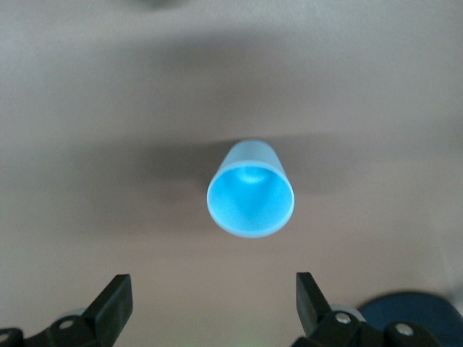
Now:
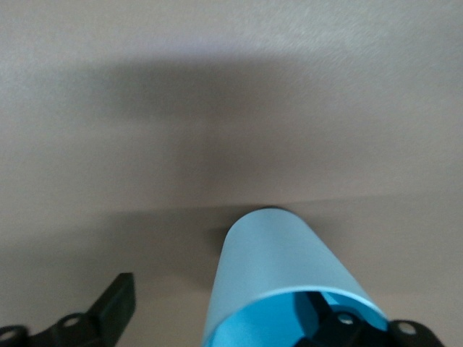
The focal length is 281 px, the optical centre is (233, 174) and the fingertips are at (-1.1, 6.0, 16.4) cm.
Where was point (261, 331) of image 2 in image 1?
[241, 209]
